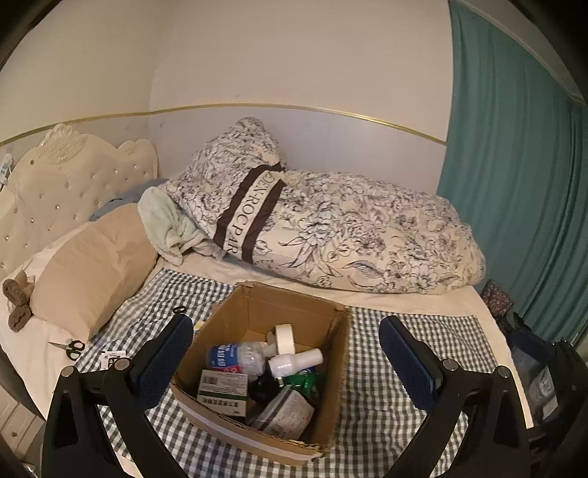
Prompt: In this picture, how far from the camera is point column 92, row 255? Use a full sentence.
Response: Seen from the camera, point column 92, row 255 lies at a depth of 48.3 centimetres.

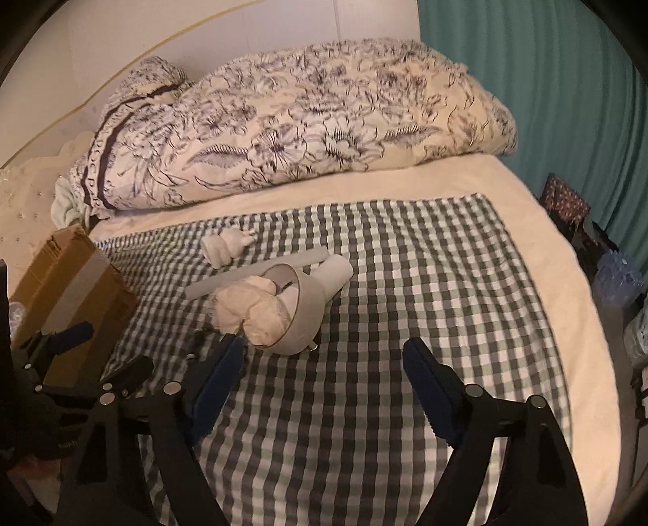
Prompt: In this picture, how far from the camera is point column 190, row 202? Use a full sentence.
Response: Seen from the camera, point column 190, row 202 lies at a depth of 44.5 centimetres.

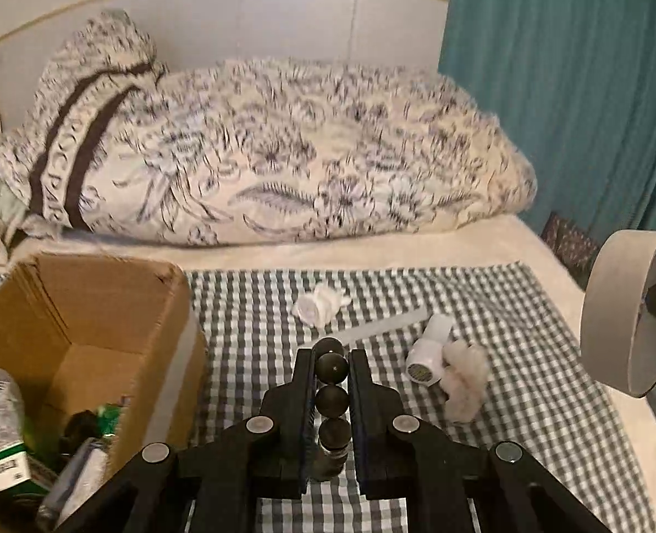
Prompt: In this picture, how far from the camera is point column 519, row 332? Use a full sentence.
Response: Seen from the camera, point column 519, row 332 lies at a depth of 43.3 centimetres.

